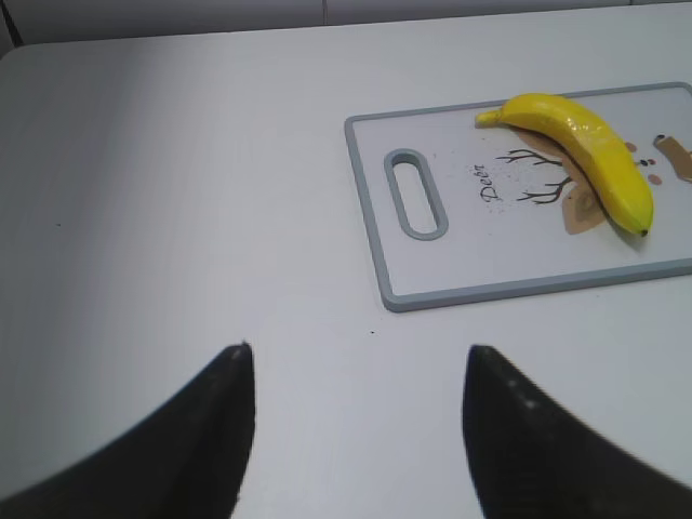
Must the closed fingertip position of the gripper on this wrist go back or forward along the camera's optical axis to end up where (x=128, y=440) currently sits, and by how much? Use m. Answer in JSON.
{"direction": "back", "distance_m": 0.042}

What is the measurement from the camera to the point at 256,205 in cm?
46.4

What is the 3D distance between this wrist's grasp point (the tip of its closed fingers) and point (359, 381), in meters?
0.25

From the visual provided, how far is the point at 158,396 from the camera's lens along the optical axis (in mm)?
355

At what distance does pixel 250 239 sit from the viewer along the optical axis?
440mm

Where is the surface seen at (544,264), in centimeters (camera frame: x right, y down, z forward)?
(15.1, 1.6, 41.2)

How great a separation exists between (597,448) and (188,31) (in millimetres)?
708

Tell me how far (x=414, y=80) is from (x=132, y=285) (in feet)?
1.18

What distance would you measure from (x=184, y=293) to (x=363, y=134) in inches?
8.97

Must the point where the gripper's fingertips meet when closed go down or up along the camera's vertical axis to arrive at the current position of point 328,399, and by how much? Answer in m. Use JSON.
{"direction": "down", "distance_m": 0.071}

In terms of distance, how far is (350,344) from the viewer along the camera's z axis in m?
0.38

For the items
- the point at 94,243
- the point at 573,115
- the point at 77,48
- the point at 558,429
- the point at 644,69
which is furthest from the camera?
the point at 77,48

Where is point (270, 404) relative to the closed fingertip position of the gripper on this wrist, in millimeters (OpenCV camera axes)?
(-54, 73, 230)

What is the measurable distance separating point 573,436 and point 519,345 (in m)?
0.31

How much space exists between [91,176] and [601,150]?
0.45m

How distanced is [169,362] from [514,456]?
32.2cm

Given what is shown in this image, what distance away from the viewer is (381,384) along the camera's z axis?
358mm

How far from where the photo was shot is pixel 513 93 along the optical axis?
22.09 inches

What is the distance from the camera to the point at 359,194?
0.47 metres

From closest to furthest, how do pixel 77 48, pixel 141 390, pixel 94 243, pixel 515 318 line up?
pixel 141 390, pixel 515 318, pixel 94 243, pixel 77 48

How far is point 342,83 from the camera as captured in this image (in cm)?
57.8

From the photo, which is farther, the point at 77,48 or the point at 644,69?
the point at 77,48

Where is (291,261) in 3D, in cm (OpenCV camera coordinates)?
(-4.6, 1.4, 42.5)

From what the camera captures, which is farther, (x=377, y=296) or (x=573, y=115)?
(x=573, y=115)

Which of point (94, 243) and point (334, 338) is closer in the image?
point (334, 338)

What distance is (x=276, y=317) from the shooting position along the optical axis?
0.39 meters

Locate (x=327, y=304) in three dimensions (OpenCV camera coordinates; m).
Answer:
(-0.017, 0.045, 0.398)
